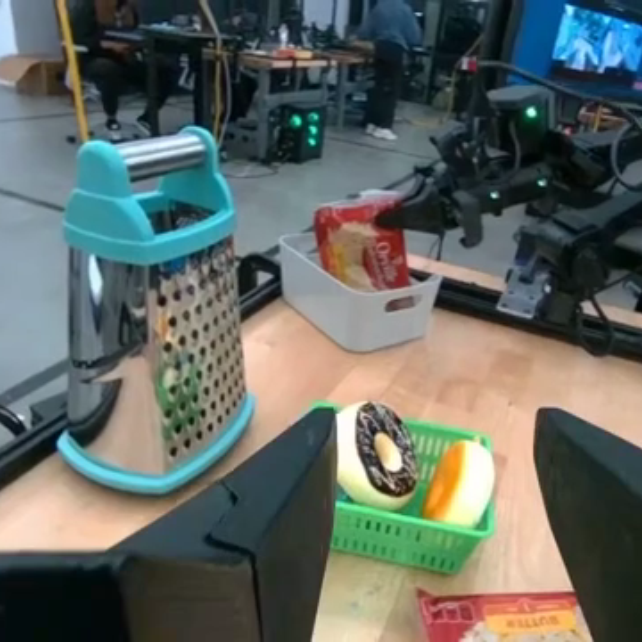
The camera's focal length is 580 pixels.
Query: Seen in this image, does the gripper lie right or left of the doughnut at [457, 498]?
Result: left
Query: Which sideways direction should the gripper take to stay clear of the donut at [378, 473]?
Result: right
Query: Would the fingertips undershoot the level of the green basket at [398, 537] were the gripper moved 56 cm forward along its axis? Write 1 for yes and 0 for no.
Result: 0
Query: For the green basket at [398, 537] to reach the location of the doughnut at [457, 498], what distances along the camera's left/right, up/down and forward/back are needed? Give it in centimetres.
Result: right by 4.0 cm, up by 2.8 cm, back by 0.3 cm
